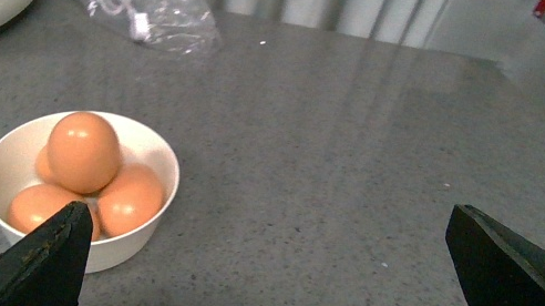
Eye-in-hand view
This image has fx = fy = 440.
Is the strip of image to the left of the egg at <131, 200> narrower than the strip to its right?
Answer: yes
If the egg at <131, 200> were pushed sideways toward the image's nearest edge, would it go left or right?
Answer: left
